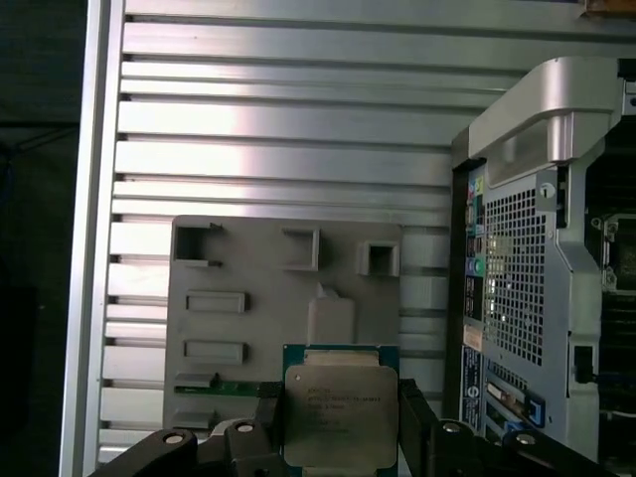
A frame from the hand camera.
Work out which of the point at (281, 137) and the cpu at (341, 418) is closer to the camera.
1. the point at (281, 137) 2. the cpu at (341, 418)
2
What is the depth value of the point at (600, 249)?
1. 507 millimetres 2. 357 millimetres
2
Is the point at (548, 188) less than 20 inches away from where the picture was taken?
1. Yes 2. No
1
